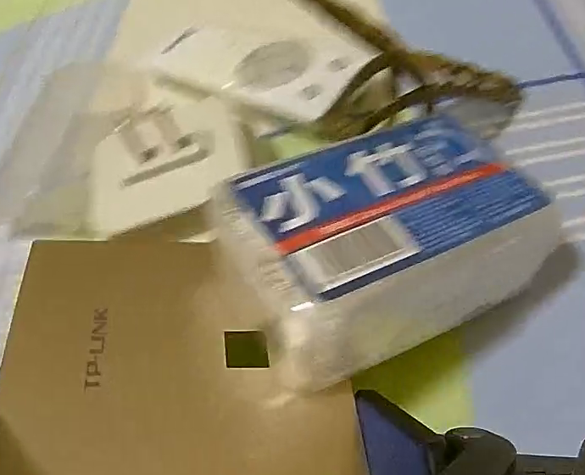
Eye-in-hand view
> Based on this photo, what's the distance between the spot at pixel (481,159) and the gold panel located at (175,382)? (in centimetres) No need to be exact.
about 10 cm
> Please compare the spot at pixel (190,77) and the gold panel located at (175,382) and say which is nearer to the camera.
the gold panel located at (175,382)
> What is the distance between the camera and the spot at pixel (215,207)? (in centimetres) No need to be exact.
about 16 cm
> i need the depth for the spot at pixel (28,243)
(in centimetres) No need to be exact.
about 25 cm
